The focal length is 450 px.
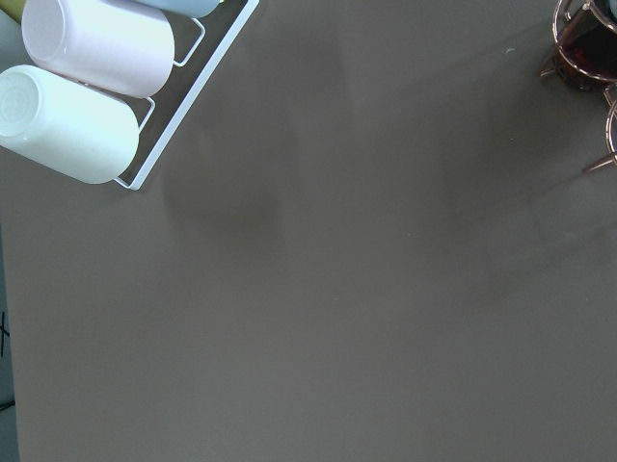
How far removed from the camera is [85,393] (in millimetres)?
448

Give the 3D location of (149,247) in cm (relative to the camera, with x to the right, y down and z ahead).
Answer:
(-15.7, 1.4, 44.3)

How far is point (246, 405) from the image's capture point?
41.3cm

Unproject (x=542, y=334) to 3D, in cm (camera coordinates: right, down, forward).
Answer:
(19.0, 8.2, 36.5)

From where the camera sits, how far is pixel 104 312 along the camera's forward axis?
44.9 centimetres

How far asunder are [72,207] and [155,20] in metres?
0.22

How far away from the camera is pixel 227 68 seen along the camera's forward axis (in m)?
0.44

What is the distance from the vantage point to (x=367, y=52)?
41.0 cm

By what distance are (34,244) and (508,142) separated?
1.562 ft

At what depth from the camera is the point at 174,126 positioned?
0.44 m

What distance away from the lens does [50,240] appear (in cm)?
46.8

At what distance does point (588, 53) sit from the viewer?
1.031ft

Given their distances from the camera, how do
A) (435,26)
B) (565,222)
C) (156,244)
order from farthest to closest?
(156,244) > (435,26) > (565,222)

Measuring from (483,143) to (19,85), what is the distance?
1.152ft

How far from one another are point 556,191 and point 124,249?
15.75 inches

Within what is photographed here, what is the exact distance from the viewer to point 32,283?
469 millimetres

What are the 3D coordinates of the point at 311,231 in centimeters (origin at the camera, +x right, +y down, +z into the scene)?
(0.3, -0.2, 41.1)

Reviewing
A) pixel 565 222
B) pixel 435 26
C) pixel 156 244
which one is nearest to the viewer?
pixel 565 222

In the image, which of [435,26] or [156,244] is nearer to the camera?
[435,26]

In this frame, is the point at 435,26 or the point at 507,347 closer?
the point at 507,347

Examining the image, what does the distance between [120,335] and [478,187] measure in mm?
365

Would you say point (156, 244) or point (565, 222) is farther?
point (156, 244)

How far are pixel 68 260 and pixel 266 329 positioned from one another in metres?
0.22
